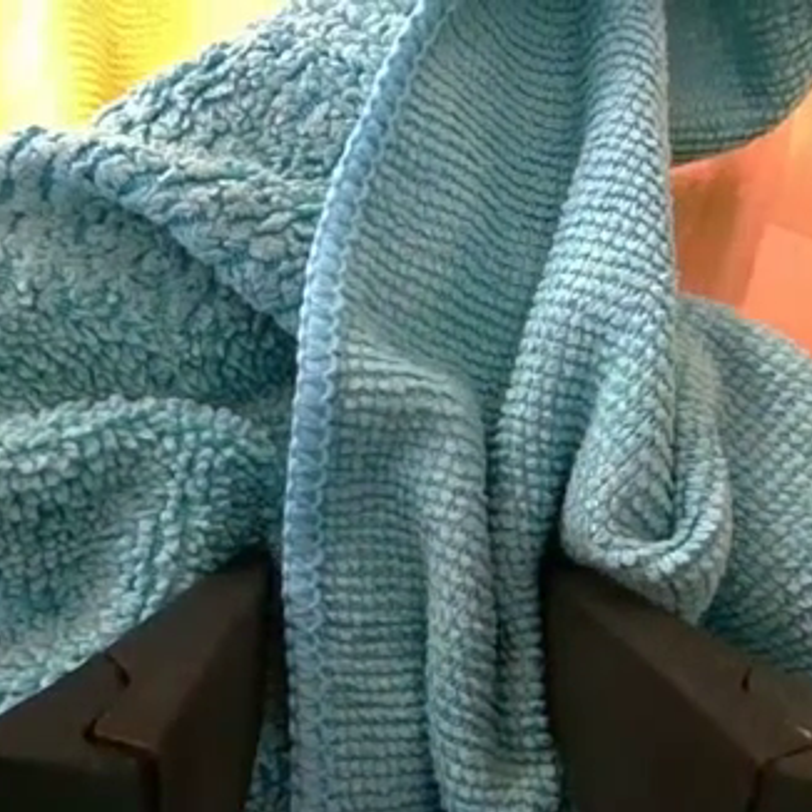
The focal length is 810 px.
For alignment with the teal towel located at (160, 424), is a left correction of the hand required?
yes

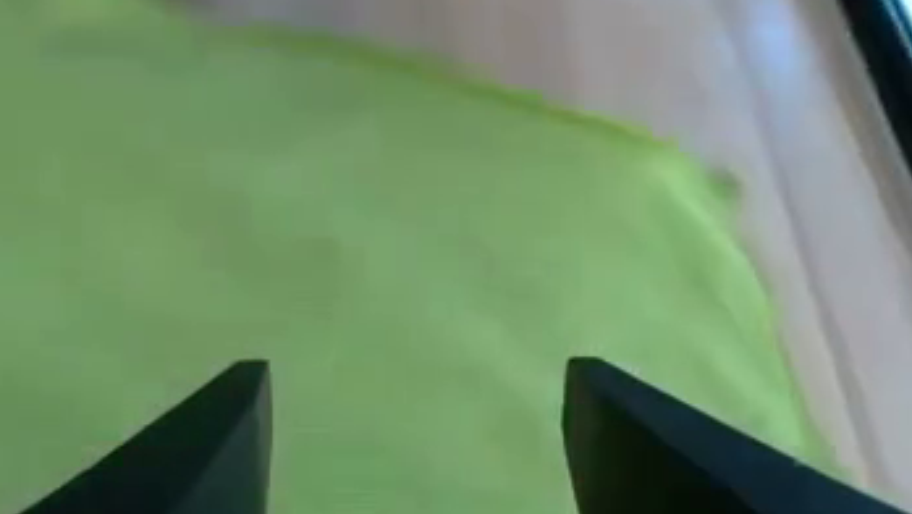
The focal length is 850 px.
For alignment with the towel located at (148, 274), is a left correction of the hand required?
yes

